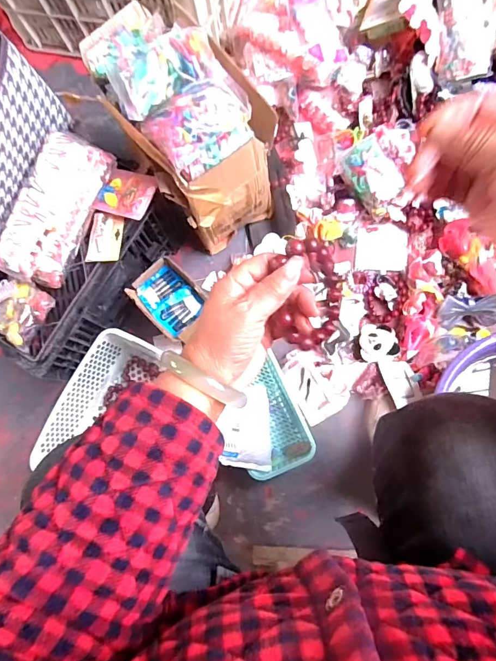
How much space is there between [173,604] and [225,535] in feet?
1.43

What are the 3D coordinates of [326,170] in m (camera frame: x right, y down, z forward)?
(0.156, -0.315, 0.835)

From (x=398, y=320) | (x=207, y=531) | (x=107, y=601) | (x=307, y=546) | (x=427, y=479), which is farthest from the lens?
(x=398, y=320)

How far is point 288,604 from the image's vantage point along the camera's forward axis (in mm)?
233

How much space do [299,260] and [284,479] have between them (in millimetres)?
550

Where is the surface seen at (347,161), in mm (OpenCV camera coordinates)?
(189, -317, 796)

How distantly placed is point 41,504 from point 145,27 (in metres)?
0.71

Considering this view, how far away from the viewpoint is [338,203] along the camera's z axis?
0.83m

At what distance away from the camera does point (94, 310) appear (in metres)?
0.71

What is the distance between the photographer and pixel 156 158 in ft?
1.98

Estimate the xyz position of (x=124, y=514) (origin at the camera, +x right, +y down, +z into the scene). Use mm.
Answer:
(-79, 118, 252)

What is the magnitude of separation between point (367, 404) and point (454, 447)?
448 mm

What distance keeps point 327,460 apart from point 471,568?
46.2 cm

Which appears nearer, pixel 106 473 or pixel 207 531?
pixel 106 473

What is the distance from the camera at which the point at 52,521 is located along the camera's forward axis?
0.25 meters

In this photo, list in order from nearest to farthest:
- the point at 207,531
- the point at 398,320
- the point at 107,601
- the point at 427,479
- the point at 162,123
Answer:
the point at 107,601
the point at 427,479
the point at 207,531
the point at 162,123
the point at 398,320

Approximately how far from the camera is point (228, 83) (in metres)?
0.62

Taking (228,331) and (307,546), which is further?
(307,546)

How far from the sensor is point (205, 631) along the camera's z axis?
8.65 inches

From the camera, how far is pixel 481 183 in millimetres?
257

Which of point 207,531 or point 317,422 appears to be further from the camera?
point 317,422

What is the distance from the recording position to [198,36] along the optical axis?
1.939ft

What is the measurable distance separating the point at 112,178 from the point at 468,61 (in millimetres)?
704
